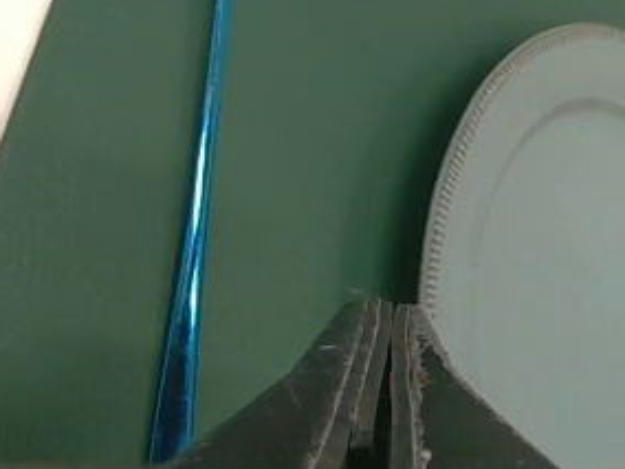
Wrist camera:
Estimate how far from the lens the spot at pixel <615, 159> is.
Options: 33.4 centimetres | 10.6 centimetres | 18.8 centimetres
33.4 centimetres
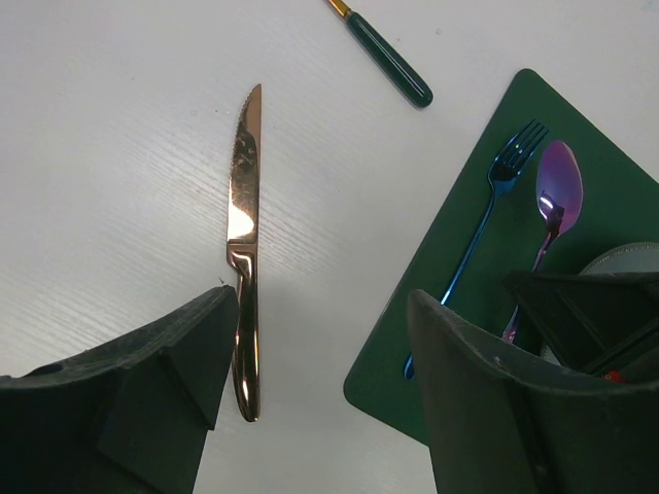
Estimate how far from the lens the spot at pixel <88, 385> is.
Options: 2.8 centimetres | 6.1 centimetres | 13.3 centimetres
6.1 centimetres
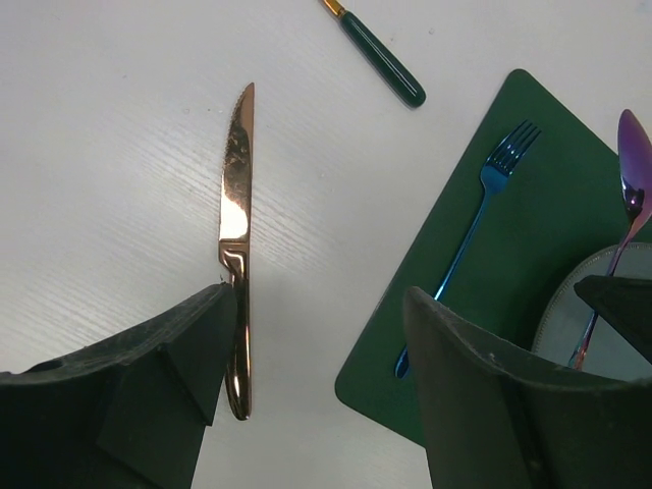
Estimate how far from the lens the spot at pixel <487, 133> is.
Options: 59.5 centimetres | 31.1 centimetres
31.1 centimetres
